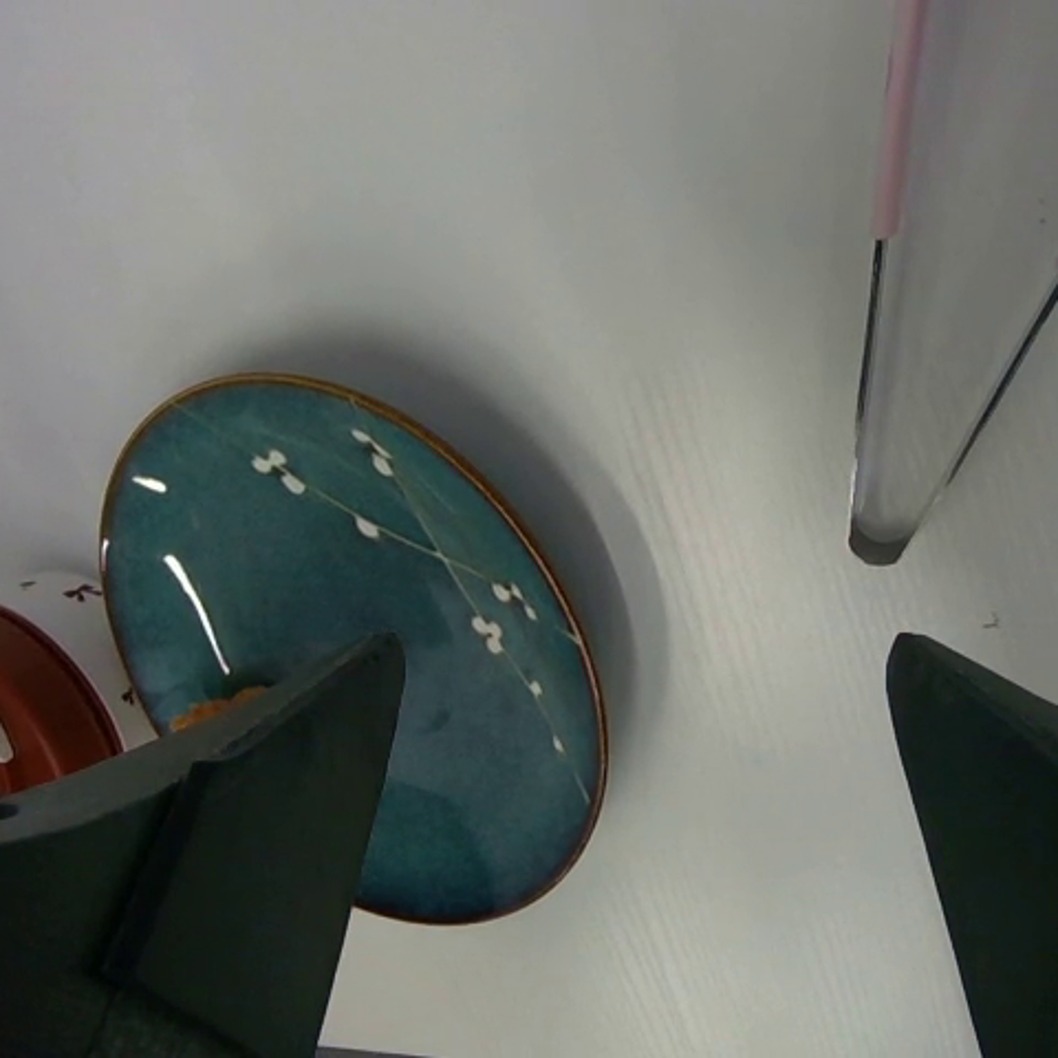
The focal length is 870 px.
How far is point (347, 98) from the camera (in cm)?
25.2
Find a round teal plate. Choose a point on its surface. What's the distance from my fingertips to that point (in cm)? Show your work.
Where the fingertips would meet: at (642, 651), depth ≈ 14.9 cm
Round teal plate: at (283, 523), depth ≈ 30.9 cm
Ahead = object depth - fingertip depth = 30.9 - 14.9 = 16.0 cm
Right of the fingertips ≈ -13.1 cm
Down from the fingertips ≈ -2.5 cm
Distance = sqrt(ahead^2 + right^2 + down^2) = sqrt(16.0^2 + (-13.1)^2 + (-2.5)^2) = 20.8 cm
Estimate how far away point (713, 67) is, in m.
0.213
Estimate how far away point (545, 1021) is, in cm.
36.9
